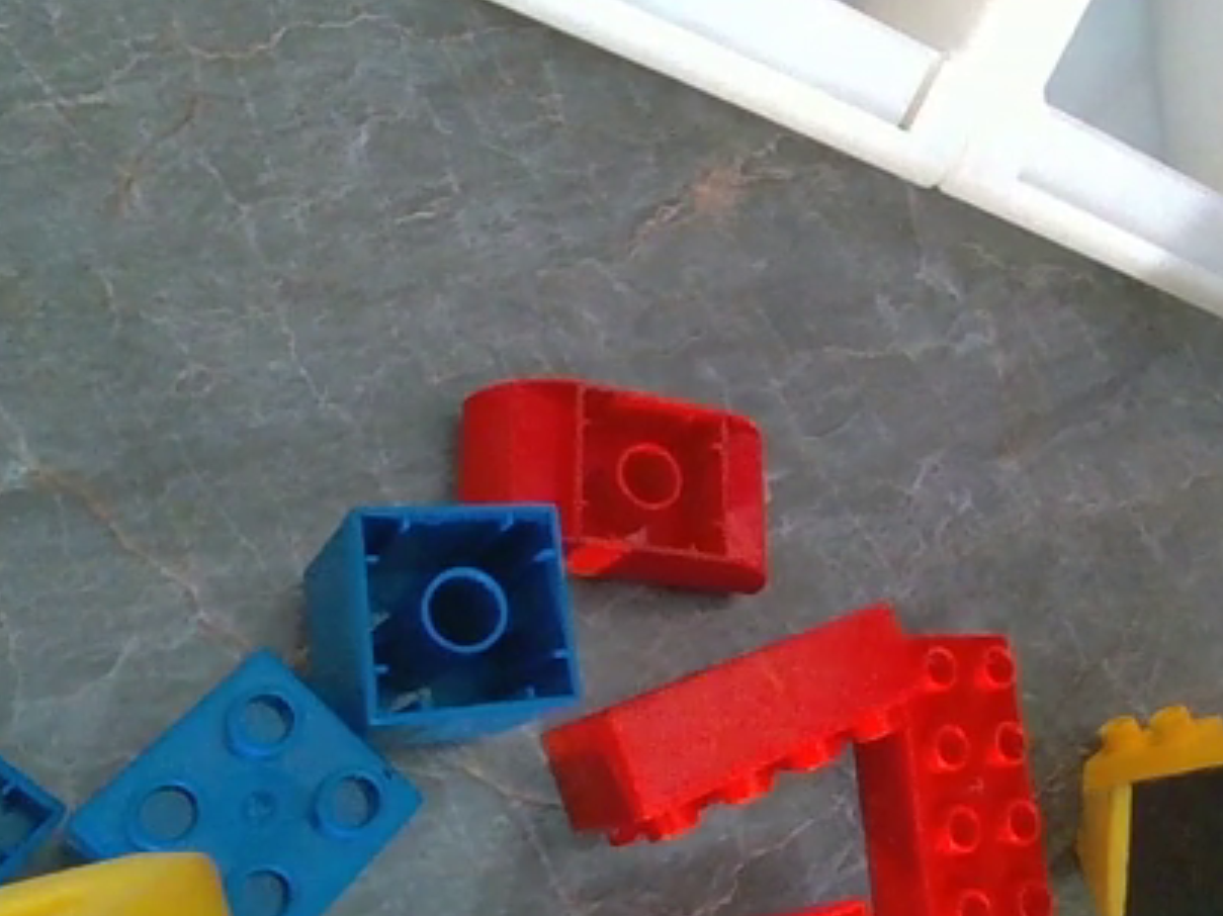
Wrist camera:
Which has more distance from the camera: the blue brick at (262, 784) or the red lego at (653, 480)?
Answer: red lego
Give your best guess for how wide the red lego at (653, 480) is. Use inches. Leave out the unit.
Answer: 1.4
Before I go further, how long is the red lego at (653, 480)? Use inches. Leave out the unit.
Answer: 2.3
